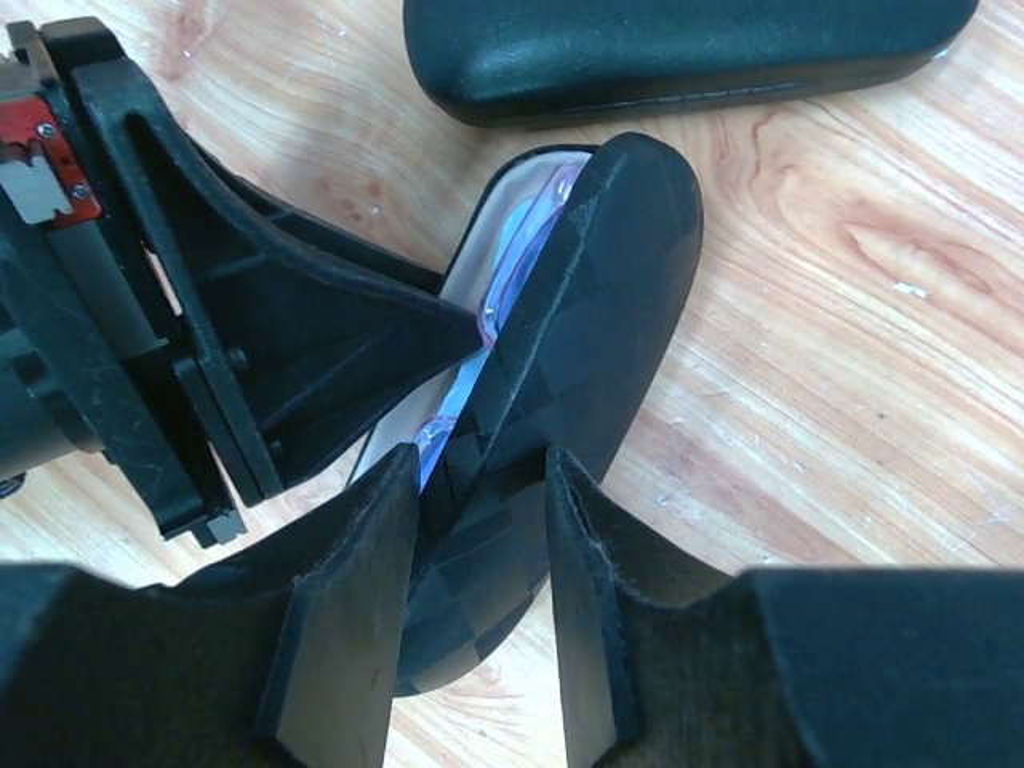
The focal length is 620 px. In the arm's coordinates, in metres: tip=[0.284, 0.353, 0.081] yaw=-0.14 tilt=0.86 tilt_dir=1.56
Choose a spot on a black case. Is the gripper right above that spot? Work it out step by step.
Black case: at (514, 60)
Going straight down, the gripper lands at: (480, 461)
Error right in the picture ≈ 0.004 m
Error up in the picture ≈ 0.111 m
Picture right, in the arm's axes = (cos(yaw), sin(yaw)) = (cos(-0.14), sin(-0.14)) = (0.990, -0.140)
Picture up, in the arm's axes = (-sin(yaw), cos(yaw)) = (0.140, 0.990)
Move = error right × picture right + error up × picture up = 0.004 × (0.990, -0.140) + 0.111 × (0.140, 0.990) = (0.020, 0.109) m
Goal = tip + move = (0.284, 0.353) + (0.020, 0.109) = (0.304, 0.462) m
Distance to move = √(0.020² + 0.109²) = 0.111 m
Lined up (within 0.02 m)? 0.111 ≥ 0.02, so no
